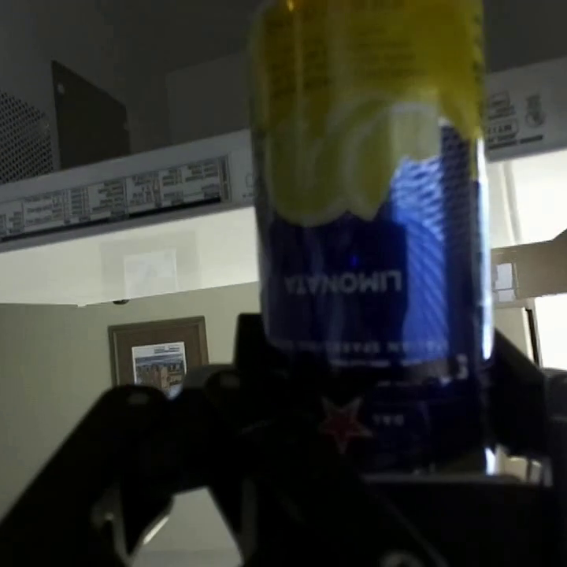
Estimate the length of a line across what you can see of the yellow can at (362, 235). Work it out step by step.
Real span ≈ 5.2 cm
Endpoints: (258, 239), (485, 231)
Span in the image = √((485 − 258)² + (239 − 231)²) = 227 px
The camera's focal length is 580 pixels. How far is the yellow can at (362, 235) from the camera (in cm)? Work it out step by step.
Distance = focal length × real span ÷ span in the image = 580 × 5.2 ÷ 227 = 13.3 cm
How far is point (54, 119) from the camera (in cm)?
45.2
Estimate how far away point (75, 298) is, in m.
0.60
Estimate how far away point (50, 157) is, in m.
0.44
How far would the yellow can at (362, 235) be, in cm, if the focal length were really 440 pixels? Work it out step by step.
Distance = focal length × real span ÷ span in the image = 440 × 5.2 ÷ 227 = 10.1 cm
